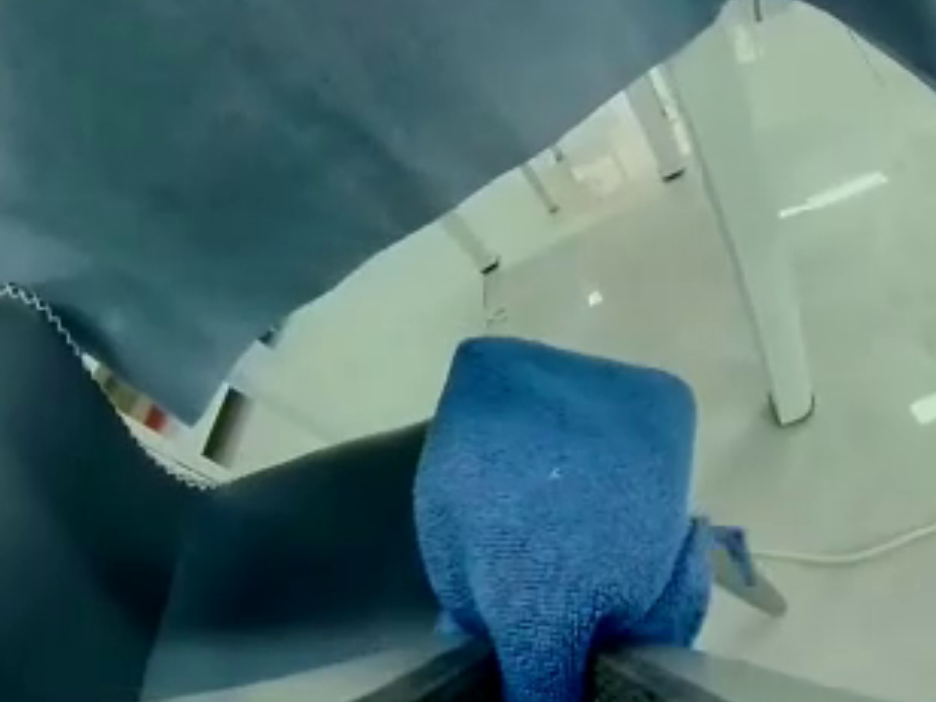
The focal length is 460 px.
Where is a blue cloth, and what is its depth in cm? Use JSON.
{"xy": [563, 548], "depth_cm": 9.8}
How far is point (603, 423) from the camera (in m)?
0.117
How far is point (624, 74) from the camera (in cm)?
23.7
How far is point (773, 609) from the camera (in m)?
0.452
